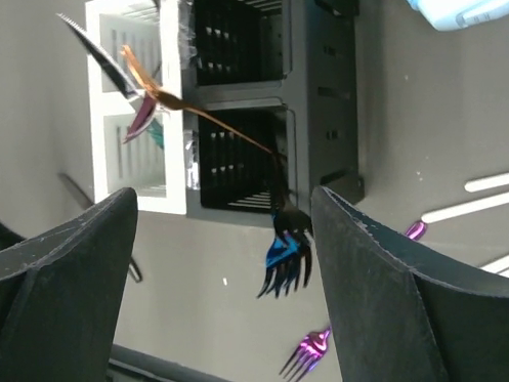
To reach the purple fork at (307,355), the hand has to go right.
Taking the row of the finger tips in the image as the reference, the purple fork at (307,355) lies below it.
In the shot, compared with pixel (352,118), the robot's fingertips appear lower.
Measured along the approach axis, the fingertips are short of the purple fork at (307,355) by 1.2 cm.
